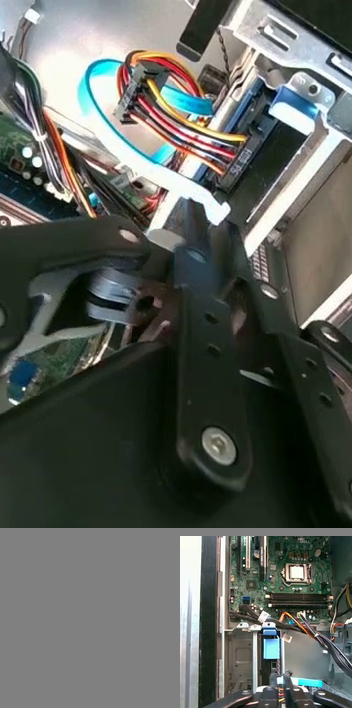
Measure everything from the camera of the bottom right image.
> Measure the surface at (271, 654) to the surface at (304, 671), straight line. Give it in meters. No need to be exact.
~0.20 m
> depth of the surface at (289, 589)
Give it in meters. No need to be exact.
About 0.34 m from the camera.
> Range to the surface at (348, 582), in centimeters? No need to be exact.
33 cm from the camera.
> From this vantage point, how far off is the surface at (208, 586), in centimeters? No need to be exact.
Depth: 17 cm.
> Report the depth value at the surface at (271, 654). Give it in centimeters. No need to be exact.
About 18 cm from the camera.
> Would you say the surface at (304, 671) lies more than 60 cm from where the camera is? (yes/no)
No
